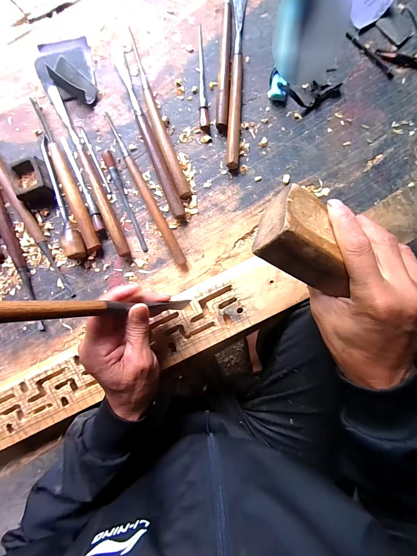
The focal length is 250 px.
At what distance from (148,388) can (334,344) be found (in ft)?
0.632

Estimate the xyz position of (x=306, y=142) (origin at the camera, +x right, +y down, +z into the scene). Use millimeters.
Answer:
(142, -196, 367)

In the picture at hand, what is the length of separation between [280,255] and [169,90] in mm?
321

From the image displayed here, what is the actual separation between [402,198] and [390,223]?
0.037 meters

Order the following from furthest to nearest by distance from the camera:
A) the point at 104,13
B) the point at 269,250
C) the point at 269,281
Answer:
the point at 104,13, the point at 269,281, the point at 269,250

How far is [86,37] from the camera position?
1.201ft

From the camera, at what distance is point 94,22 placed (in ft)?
1.211

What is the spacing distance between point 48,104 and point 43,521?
21.04 inches

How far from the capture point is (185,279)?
36.8 cm

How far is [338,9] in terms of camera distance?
36.6 centimetres

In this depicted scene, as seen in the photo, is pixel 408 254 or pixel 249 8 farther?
pixel 249 8

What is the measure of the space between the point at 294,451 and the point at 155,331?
0.263 meters

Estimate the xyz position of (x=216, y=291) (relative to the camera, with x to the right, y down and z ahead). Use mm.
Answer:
(11, 18, 339)

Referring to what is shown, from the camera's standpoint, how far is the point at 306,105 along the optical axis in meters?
0.364

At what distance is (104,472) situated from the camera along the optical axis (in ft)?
0.929

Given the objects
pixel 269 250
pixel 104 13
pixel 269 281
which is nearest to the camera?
pixel 269 250

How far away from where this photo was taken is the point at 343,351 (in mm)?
226

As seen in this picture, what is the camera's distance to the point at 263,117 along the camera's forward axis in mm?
368

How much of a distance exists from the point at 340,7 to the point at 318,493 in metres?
0.632

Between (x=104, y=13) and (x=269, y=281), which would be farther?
(x=104, y=13)

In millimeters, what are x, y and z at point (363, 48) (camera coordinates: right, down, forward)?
(223, -331, 366)

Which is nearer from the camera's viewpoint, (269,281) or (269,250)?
(269,250)

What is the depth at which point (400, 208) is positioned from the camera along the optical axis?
36.3 cm
